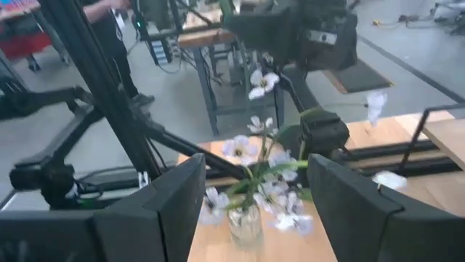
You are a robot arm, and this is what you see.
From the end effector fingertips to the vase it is 389 mm.
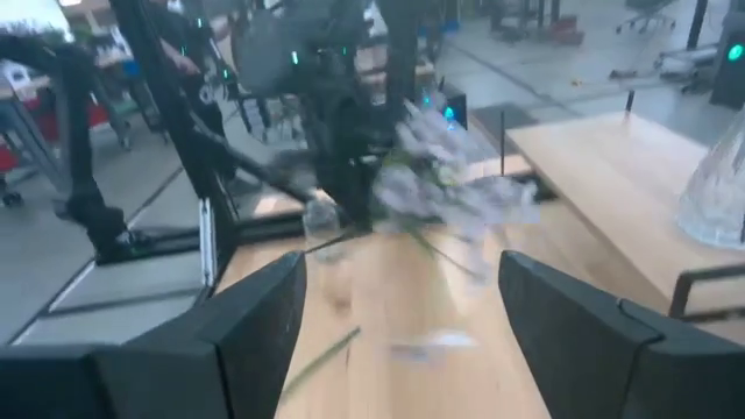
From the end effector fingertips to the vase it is 345 mm.
